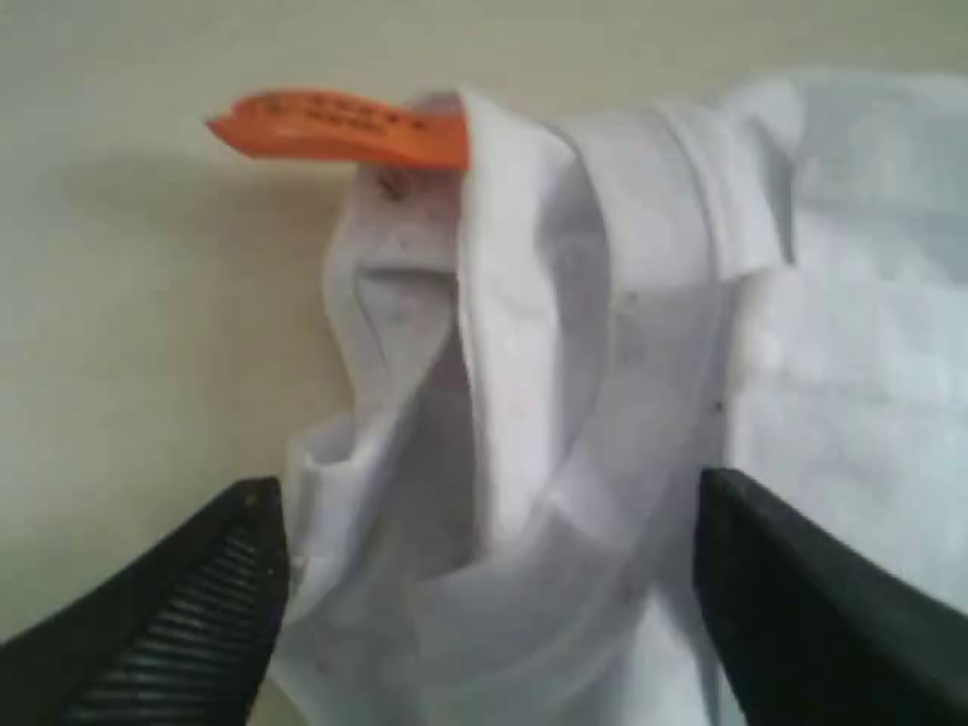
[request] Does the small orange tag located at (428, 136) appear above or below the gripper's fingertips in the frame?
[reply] above
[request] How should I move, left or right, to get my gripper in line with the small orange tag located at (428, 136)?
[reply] left
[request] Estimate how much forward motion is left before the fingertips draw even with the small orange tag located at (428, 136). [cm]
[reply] roughly 4 cm
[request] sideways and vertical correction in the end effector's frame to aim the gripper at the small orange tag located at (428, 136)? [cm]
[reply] left by 1 cm; up by 6 cm
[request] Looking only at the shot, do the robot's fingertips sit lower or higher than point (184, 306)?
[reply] lower
